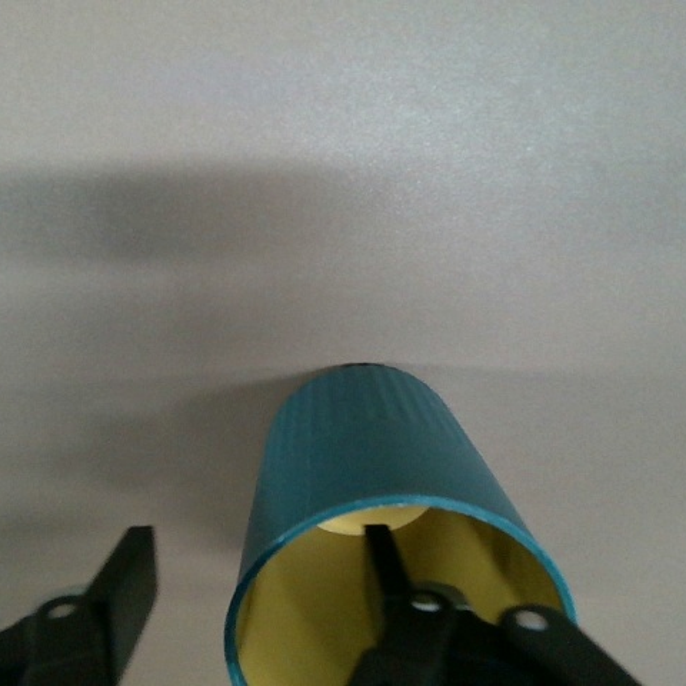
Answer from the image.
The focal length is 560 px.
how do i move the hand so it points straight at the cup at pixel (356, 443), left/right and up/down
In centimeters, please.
Roughly 2.6 cm right and 3.6 cm up.
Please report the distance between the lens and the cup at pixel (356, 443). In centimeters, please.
It's 14.4 cm away.
